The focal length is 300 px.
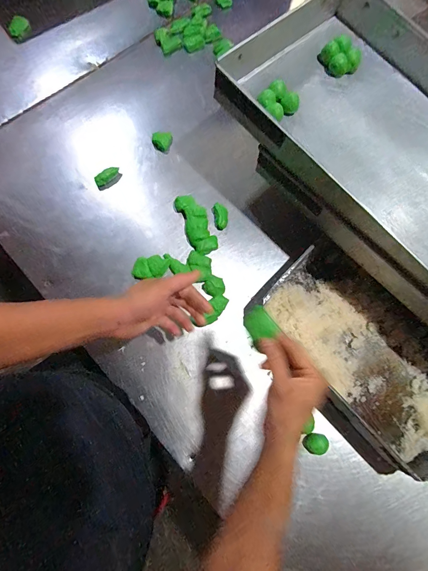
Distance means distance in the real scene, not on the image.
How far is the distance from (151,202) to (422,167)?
20.30 inches

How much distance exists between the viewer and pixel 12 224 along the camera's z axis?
61.5cm

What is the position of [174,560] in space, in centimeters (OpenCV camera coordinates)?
(-4.4, 30.6, 33.3)

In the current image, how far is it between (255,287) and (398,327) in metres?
0.27

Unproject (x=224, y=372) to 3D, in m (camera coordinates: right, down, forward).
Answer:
(0.018, 0.155, 0.534)

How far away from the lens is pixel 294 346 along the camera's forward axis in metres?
0.37

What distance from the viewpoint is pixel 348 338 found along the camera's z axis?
1.811 feet

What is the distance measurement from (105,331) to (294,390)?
0.23 meters

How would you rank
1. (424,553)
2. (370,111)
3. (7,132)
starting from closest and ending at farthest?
(424,553) → (370,111) → (7,132)

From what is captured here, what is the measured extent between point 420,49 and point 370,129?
7.99 inches

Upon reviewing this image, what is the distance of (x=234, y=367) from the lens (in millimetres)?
534

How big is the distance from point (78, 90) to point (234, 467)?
0.87 metres

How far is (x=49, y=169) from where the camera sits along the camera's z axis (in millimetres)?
648

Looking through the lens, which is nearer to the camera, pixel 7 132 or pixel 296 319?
pixel 296 319

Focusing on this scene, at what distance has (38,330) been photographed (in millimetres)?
333

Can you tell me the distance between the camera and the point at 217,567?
30.7 centimetres

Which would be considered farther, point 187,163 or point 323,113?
point 187,163

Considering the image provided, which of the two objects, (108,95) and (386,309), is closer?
(386,309)

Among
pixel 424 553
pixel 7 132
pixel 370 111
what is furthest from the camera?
pixel 7 132

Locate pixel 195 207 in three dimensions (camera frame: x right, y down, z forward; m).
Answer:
(-0.038, -0.159, 0.606)

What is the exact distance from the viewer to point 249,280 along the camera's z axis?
1.912ft

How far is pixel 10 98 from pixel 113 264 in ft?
2.26

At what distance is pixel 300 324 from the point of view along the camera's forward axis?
0.55 meters
